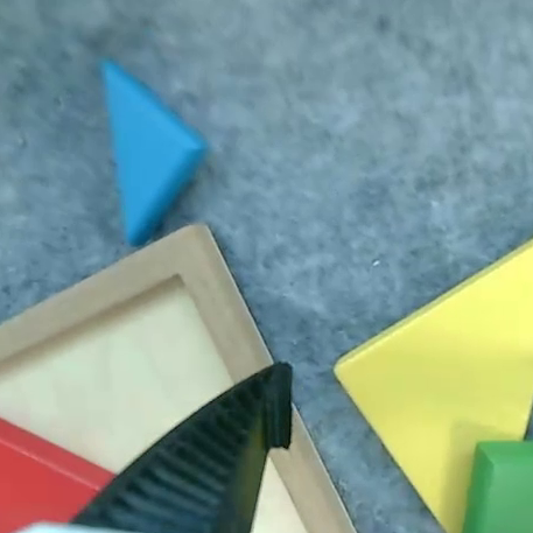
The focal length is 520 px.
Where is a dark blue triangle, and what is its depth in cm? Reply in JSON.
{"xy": [159, 152], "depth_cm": 13.4}
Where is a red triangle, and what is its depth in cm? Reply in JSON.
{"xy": [23, 481], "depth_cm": 16.2}
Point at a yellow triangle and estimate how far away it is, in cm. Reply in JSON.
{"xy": [446, 381], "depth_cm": 12.8}
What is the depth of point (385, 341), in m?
0.13
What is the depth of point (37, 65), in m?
0.15
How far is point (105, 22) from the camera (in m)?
0.14
